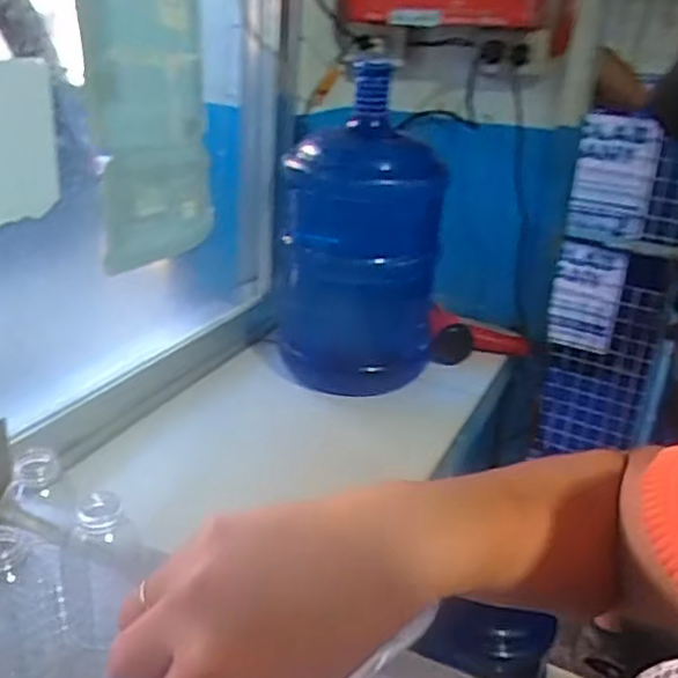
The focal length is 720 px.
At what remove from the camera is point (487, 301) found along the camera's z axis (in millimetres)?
1319

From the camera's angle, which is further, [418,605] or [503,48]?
[503,48]

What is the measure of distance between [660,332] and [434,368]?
124.8 centimetres

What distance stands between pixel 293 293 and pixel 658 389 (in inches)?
55.91

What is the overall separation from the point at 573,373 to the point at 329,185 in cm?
140.0

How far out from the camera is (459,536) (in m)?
0.30

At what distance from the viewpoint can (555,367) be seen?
2111 mm

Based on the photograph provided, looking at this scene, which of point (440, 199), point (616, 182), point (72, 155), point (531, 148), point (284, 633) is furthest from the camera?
point (616, 182)

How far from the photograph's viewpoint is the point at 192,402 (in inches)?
41.67

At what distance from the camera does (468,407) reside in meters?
1.21

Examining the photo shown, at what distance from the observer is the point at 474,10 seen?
1068 millimetres

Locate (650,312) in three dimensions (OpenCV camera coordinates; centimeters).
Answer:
(90.2, -7.5, 208.5)

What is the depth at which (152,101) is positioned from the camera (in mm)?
878

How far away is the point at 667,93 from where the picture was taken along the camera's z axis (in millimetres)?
1914

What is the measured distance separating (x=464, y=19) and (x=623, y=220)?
3.685 ft

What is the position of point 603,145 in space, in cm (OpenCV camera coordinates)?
(70.0, -51.3, 190.7)

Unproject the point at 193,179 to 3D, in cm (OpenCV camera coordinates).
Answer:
(-20.3, -22.2, 100.6)

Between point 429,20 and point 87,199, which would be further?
point 429,20

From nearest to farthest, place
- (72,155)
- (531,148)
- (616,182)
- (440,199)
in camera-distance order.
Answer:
(72,155)
(440,199)
(531,148)
(616,182)

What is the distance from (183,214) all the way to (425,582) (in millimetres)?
819

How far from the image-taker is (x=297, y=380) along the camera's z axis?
112.5 centimetres

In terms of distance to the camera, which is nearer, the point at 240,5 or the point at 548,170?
the point at 240,5

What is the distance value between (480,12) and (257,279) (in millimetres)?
586
